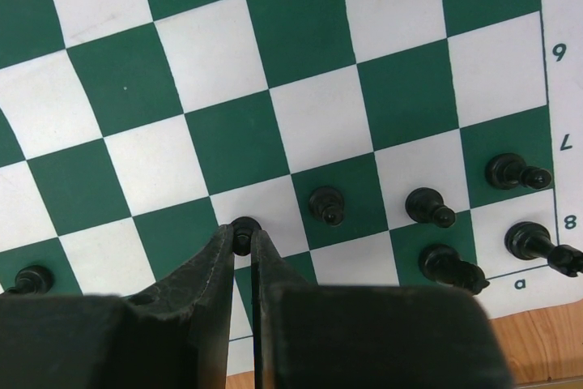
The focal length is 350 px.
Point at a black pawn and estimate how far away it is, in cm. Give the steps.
Position in the image: (425, 208)
Endpoints: (406, 201), (453, 211)
Size in pixels = √((453 − 406)² + (211 − 201)²) = 48 px
Real size ≈ 2.1 cm
Distance = focal length × real size ÷ size in pixels = 350 × 2.1 ÷ 48 = 15.3 cm
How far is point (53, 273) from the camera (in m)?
0.17
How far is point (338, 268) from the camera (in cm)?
16.2
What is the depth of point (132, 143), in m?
0.15
